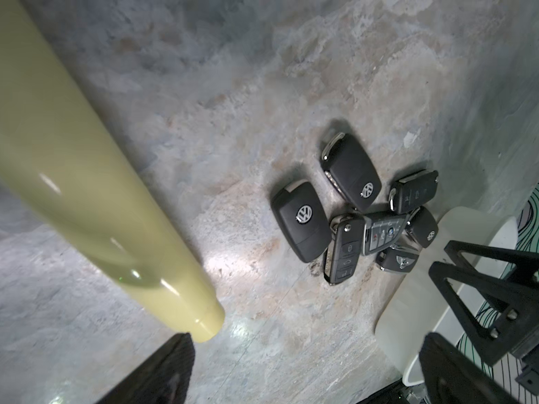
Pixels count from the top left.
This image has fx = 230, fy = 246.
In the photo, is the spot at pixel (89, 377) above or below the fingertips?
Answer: Below.
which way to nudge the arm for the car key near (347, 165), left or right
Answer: Right.
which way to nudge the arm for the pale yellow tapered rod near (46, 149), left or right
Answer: Left.
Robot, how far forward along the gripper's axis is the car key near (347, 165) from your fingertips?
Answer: 4.1 inches.
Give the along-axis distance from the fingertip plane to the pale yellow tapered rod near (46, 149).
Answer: 0.4 inches.
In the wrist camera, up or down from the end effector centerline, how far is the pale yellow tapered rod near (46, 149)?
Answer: Up by 2.8 inches.
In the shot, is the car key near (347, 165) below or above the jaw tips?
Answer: Above.
